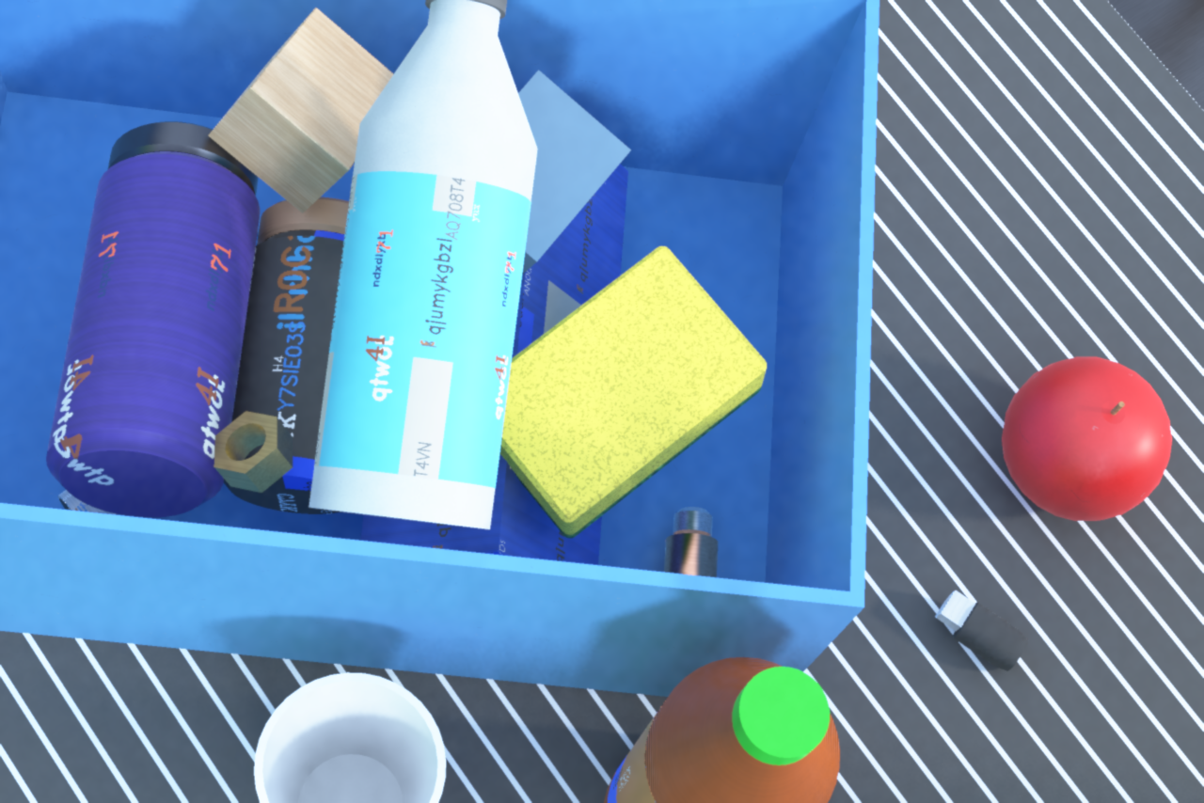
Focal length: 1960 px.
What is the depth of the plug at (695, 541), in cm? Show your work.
Real size ≈ 2.3 cm
Edges: (666, 540), (718, 542)
Apparent size = √((718 - 666)² + (542 - 540)²) = 52 px
Distance = focal length · real size / apparent size = 1960 · 2.3 / 52 = 86.7 cm
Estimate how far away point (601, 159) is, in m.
0.768
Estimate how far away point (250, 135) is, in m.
0.776
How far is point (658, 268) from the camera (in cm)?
77.4
